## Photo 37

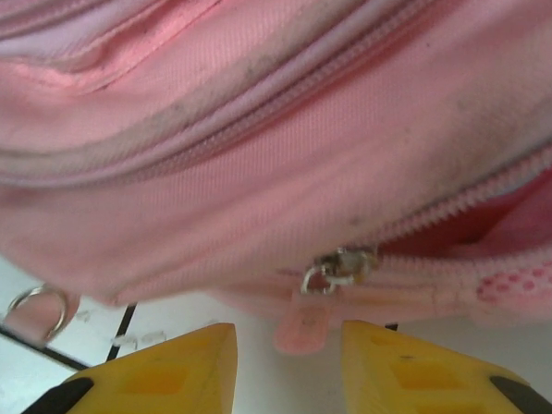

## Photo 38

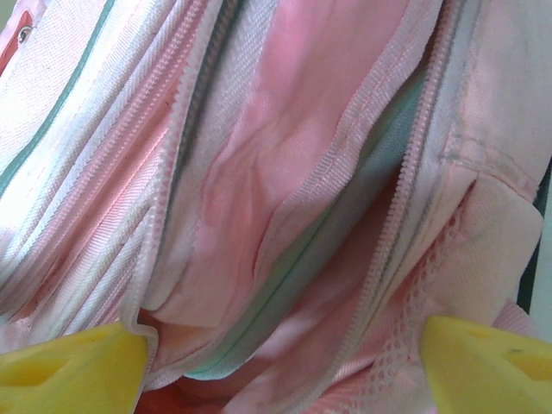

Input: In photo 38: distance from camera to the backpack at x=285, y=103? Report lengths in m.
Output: 0.093m.
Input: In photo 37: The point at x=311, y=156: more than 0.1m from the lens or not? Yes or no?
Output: No.
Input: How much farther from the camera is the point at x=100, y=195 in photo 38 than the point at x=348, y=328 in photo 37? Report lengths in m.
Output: 0.028m.
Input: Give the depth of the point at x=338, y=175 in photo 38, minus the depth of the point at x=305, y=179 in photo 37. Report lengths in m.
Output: 0.025m.
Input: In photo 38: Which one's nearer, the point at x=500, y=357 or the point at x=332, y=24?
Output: The point at x=500, y=357.
